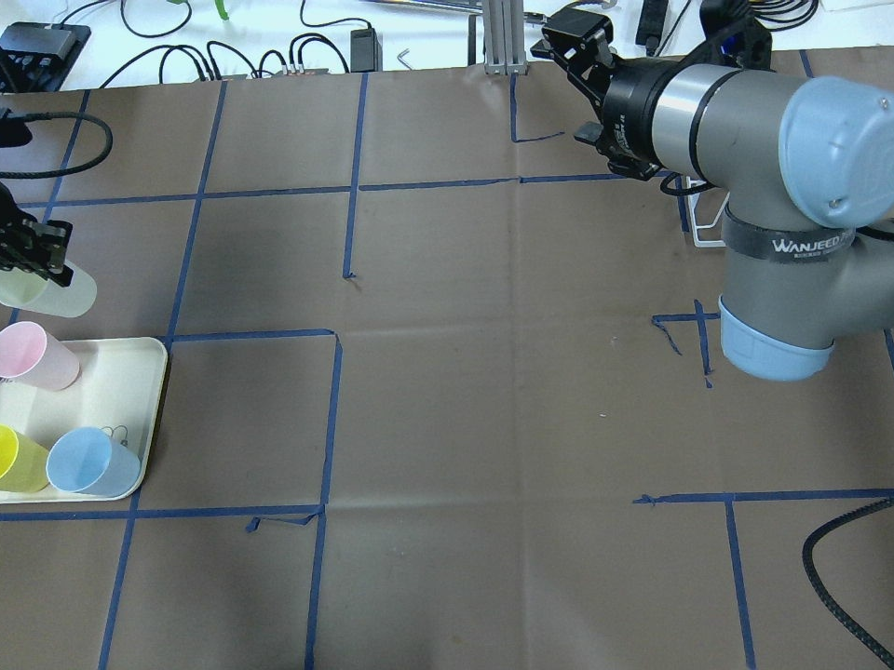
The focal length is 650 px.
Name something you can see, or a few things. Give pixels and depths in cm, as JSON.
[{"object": "black power adapter", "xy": [366, 50], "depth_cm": 119.7}, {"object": "aluminium frame post", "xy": [505, 56], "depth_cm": 103.7}]
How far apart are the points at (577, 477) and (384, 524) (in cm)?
24.2
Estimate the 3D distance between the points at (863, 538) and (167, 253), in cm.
100.2
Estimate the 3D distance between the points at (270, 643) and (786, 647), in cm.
57.5
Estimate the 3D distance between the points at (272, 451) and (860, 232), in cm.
70.0
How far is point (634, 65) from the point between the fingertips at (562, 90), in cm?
13.3
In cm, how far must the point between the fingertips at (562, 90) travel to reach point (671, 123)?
19.9
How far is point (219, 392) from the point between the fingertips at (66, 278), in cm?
22.7
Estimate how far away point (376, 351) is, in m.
0.880
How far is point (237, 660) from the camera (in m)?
0.732
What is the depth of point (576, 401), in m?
0.837
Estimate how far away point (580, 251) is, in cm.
92.4
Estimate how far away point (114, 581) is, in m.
0.773
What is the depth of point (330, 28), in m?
1.254
